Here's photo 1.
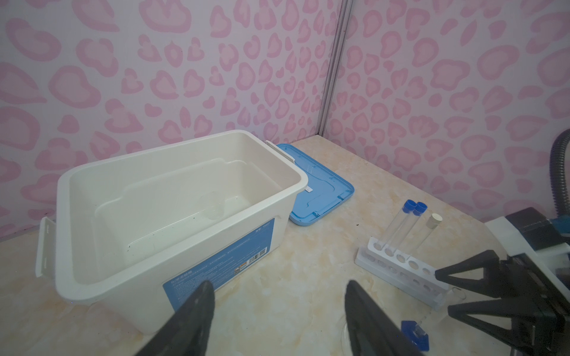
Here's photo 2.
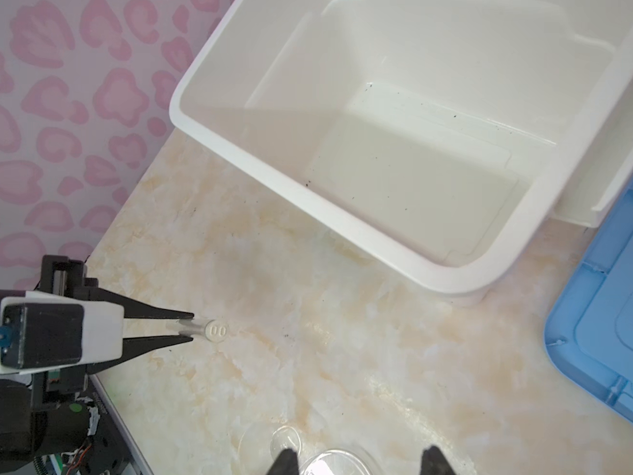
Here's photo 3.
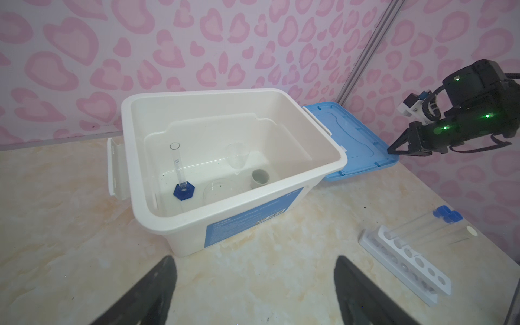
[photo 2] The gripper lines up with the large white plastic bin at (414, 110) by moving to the right.
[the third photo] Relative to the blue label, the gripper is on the right.
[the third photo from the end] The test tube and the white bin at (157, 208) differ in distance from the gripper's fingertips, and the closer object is the test tube.
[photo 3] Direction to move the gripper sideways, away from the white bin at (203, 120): right.
